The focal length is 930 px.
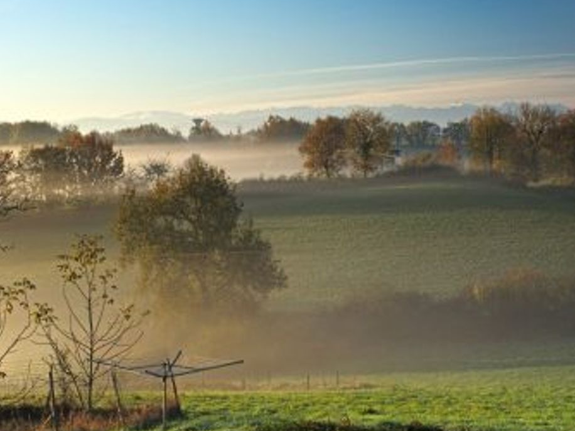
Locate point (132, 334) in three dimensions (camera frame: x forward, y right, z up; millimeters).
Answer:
(60726, -10223, -7816)

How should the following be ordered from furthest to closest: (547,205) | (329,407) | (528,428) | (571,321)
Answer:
(547,205)
(571,321)
(329,407)
(528,428)

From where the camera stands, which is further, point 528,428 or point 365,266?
point 365,266

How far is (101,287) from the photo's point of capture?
62.6m

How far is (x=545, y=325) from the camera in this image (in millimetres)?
53380

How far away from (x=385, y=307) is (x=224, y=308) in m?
9.98

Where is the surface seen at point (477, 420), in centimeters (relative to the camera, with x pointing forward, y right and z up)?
(2539, 522, -564)

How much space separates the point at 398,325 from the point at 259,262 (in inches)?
380

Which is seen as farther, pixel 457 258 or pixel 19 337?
pixel 457 258

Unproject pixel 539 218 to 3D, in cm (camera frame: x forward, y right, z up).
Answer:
(7480, 2027, -28)

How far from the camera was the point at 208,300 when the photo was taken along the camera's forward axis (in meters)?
57.9

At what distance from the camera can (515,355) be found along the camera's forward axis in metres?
48.2

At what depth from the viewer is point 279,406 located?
27751mm

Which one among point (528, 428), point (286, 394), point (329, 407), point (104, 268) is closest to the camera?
point (528, 428)

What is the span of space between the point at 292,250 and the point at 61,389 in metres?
40.0

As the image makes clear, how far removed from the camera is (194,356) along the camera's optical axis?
56134 mm

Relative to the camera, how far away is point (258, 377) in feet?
166

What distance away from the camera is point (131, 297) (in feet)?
205

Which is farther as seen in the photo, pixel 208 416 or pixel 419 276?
pixel 419 276

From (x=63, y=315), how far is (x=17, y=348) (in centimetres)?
607

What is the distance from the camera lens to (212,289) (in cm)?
5809

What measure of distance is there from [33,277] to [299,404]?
1596 inches

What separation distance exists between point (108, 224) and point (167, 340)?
1849 centimetres
